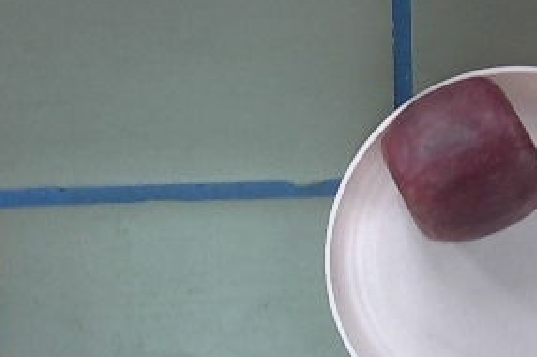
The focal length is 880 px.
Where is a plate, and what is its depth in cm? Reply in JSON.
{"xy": [534, 341], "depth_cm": 48.1}
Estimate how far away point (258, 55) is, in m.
0.47
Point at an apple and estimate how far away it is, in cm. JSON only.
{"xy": [464, 155], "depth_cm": 39.5}
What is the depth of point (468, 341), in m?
0.48
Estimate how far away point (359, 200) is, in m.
0.46
